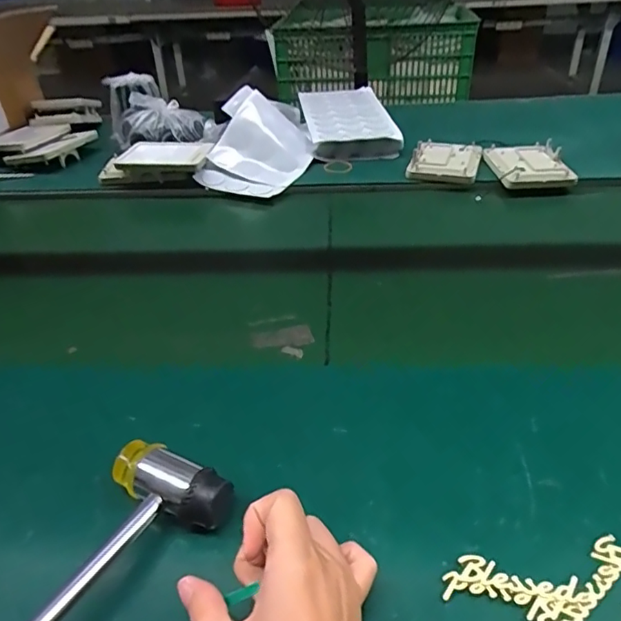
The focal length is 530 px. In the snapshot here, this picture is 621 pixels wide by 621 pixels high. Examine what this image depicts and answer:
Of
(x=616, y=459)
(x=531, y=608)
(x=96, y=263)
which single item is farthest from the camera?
(x=96, y=263)

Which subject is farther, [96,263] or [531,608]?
[96,263]

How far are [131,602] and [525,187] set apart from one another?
27.60 inches

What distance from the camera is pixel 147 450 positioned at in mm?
350

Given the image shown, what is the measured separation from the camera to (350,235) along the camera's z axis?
79.8cm

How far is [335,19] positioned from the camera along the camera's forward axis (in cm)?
165.3

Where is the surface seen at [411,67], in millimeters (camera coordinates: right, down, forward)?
(326, -781, 1700)

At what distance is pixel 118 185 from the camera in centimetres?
82.7

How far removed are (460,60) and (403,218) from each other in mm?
1219

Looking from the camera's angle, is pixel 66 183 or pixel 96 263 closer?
pixel 96 263

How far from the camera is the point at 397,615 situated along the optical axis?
0.291 m

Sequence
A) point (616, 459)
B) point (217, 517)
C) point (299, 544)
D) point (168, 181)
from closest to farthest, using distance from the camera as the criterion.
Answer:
point (299, 544), point (217, 517), point (616, 459), point (168, 181)

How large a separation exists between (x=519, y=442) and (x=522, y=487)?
4.0 cm

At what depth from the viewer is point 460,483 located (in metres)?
0.356

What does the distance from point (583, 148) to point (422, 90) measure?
1.024 meters

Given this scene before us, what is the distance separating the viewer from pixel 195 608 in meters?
0.255

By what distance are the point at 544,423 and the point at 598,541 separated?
0.313ft

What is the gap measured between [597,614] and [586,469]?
0.326ft

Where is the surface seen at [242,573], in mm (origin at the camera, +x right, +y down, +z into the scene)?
(-35, 137, 274)

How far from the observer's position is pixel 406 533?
0.329m

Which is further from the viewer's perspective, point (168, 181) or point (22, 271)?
point (168, 181)

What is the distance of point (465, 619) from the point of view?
287 mm

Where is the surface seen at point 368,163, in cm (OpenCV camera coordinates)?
(9.6, -24.4, 87.5)
